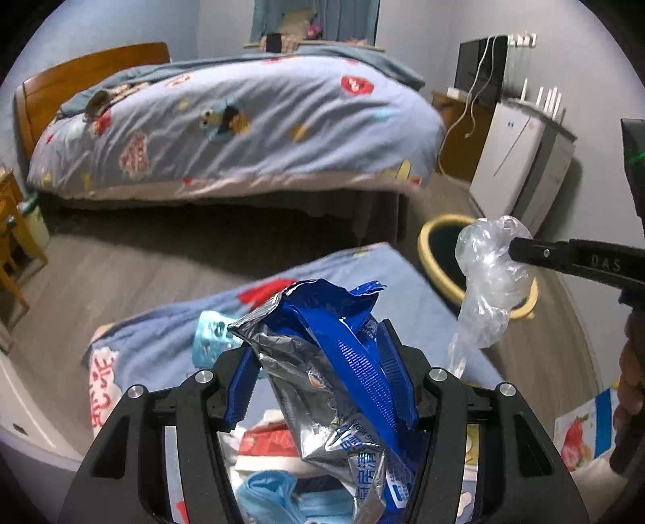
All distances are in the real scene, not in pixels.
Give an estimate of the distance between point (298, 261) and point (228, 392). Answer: Just about 65 centimetres.
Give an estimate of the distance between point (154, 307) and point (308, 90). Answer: Just about 66 centimetres.
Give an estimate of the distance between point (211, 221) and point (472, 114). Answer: Just about 142 centimetres.
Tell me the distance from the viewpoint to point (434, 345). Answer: 29 centimetres from the camera.
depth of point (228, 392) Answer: Its depth is about 7 centimetres.
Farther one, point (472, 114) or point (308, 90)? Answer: That's point (472, 114).
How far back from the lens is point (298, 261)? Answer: It's roughly 71 centimetres from the lens.
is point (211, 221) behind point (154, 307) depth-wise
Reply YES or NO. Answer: YES
